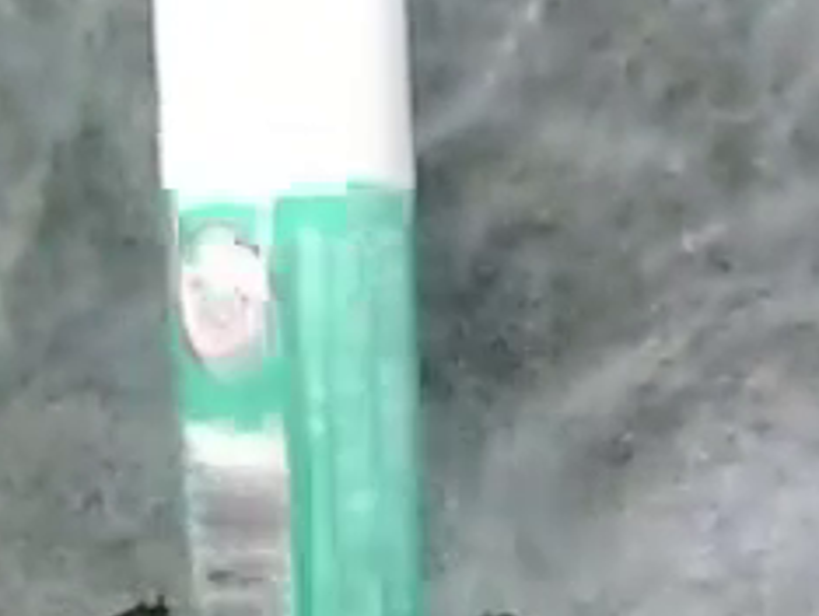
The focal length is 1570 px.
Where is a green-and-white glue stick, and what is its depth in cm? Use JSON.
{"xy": [292, 348], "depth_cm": 12.4}
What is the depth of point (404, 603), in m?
0.121
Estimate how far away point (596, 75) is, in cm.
13.3
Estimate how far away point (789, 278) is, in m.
0.142
